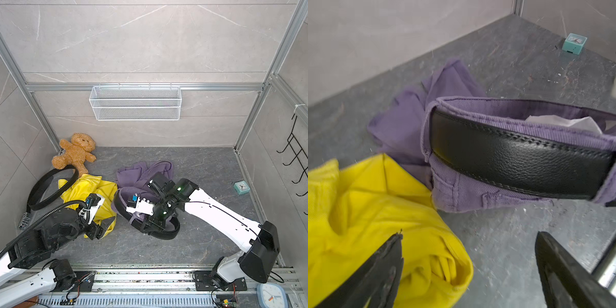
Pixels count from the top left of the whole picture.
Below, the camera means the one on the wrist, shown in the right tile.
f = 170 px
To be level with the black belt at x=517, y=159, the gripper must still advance 3 centimeters.
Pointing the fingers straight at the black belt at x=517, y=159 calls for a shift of 3 centimeters right and 3 centimeters up.
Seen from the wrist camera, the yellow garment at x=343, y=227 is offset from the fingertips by 19 centimeters left.
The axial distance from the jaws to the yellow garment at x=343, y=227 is 12 centimeters.
